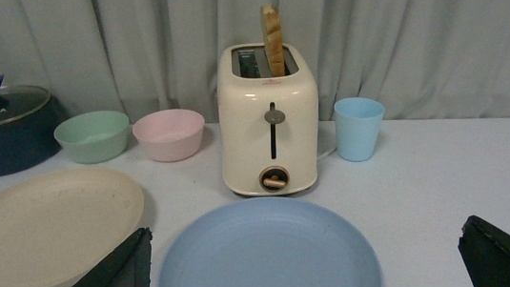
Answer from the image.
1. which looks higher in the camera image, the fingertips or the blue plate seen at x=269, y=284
the fingertips
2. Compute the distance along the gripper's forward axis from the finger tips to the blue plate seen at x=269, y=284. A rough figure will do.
19 cm
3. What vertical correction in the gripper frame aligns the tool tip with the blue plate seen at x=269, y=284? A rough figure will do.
down: 25 cm
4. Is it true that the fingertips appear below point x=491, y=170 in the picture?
yes
